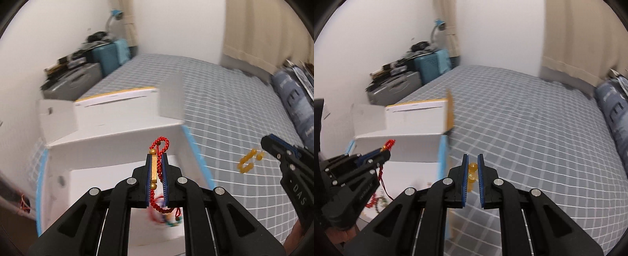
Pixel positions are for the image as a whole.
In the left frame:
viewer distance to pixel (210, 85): 27.8 inches
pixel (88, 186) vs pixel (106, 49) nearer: pixel (88, 186)
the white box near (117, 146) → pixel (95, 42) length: 38.0 inches
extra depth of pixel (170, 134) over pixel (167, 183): 7.7 inches
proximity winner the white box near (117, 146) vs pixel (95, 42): the white box near (117, 146)
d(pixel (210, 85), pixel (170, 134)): 24.7 inches
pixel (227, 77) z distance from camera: 31.0 inches
